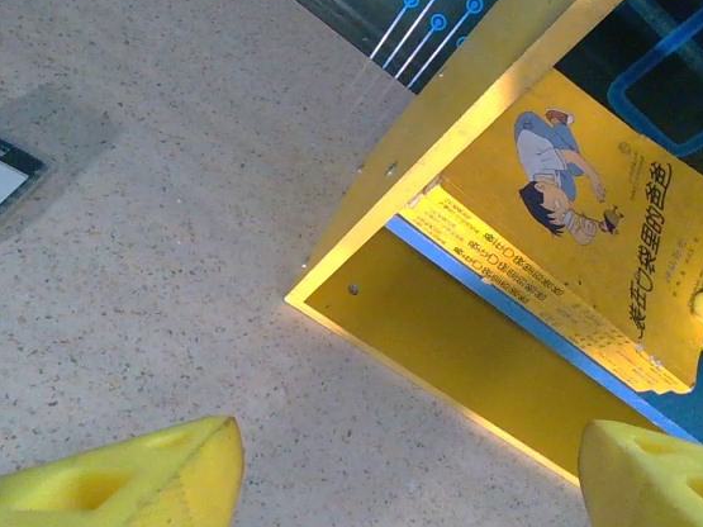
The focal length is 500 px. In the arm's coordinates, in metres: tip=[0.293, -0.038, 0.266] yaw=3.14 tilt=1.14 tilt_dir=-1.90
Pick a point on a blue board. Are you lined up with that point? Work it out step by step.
Blue board: at (537, 326)
Spot straight below the gripper: (148, 524)
Offset right in the picture ≈ 0.174 m
Offset up in the picture ≈ 0.113 m
Picture right, in the arm's axes = (cos(yaw), sin(yaw)) = (cos(3.14), sin(3.14)) = (-1.000, 0.002)
Picture up, in the arm's axes = (-sin(yaw), cos(yaw)) = (-0.002, -1.000)
Move = offset right * picture right + offset up * picture up = 0.174 * (-1.000, 0.002) + 0.113 * (-0.002, -1.000) = (-0.174, -0.113) m
Target = tip + move = (0.293, -0.038) + (-0.174, -0.113) = (0.119, -0.151) m
Length of the move = sqrt((-0.174)^2 + (-0.113)^2) = 0.207 m
Lined up (within 0.02 m)? 0.207 >= 0.02, so no
